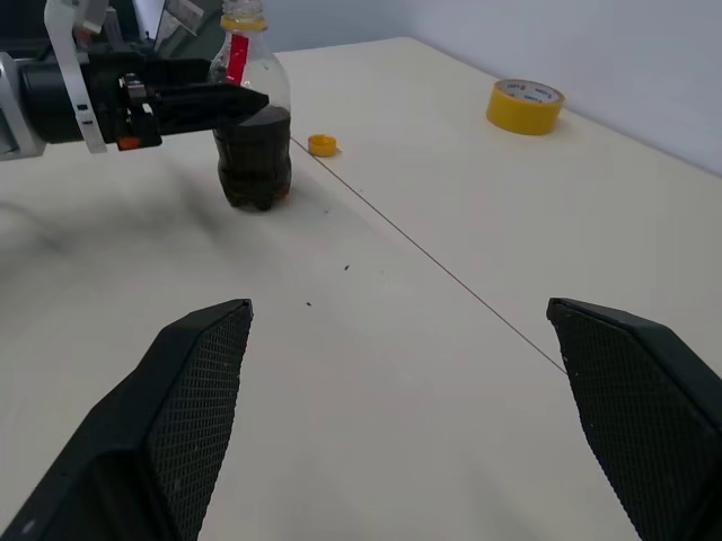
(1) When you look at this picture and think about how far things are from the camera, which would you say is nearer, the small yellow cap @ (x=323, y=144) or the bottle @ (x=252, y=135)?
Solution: The bottle
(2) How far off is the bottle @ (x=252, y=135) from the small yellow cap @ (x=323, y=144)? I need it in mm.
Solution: About 135 mm
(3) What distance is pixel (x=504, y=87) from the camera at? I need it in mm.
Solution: About 572 mm
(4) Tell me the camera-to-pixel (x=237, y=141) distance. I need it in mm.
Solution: About 336 mm
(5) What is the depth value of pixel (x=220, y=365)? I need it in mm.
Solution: About 83 mm
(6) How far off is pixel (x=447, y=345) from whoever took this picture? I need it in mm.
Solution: About 290 mm
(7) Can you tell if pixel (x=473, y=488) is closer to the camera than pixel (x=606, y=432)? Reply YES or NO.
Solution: NO
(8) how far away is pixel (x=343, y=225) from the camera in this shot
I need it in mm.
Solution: About 379 mm
